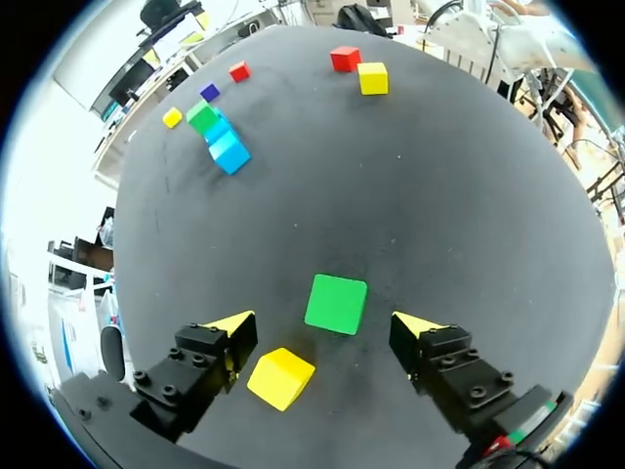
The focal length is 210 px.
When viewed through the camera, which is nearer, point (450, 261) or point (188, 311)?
point (450, 261)

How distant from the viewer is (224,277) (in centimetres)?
16.4

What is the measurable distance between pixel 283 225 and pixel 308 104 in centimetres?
15.3

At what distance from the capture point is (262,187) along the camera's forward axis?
18.1 cm

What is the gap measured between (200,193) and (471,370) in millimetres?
267

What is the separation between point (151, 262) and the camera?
0.653 ft

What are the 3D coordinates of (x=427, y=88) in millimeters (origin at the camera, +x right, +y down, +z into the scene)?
(125, -179, 172)

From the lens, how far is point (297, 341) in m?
0.134

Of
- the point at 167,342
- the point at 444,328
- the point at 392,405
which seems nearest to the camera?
the point at 444,328

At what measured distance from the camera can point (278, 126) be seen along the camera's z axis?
20.2 centimetres

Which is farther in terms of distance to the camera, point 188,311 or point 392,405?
point 188,311

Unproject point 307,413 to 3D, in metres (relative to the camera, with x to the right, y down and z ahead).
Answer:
(-0.011, 0.133, 0.114)

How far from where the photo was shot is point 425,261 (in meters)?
0.128

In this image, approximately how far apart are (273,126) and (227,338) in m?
0.214

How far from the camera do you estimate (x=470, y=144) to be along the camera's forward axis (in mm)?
141

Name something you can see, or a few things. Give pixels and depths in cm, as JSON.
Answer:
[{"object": "loose green cube", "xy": [336, 303], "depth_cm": 10.7}]

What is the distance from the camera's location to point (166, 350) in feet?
0.519

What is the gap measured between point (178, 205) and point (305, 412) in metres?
0.260
